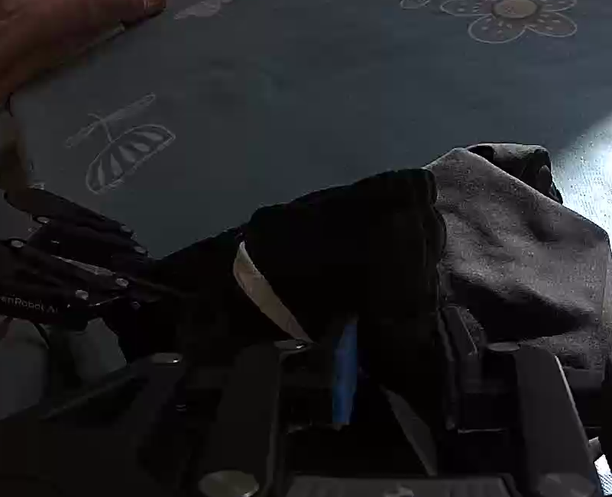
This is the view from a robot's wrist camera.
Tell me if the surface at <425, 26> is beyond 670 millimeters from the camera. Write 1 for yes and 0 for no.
0

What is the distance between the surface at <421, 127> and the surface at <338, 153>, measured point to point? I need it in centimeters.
I'd say 5.2 centimeters.

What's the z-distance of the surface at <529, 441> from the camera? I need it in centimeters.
It's roughly 6.6 centimeters from the lens.

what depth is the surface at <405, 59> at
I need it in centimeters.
Approximately 37.7 centimeters.

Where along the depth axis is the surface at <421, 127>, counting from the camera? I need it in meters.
Its depth is about 0.326 meters.

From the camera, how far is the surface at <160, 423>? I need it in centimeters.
The camera is 7.5 centimeters from the surface at <160, 423>.

